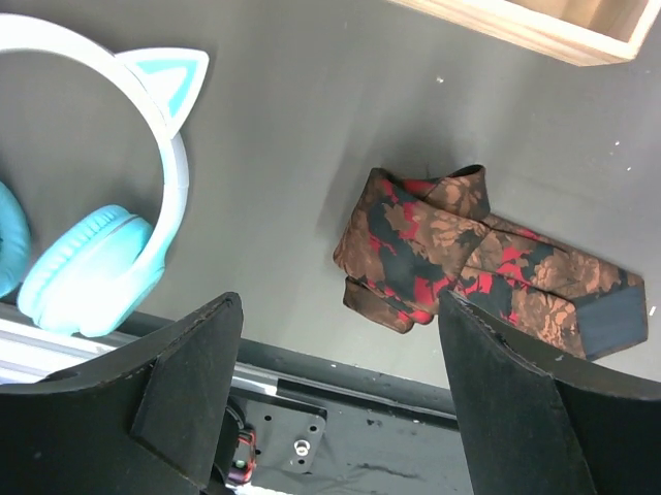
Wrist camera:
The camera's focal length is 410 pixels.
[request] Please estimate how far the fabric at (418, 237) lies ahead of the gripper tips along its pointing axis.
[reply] 0.068 m more.
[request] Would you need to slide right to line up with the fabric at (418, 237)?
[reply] Yes
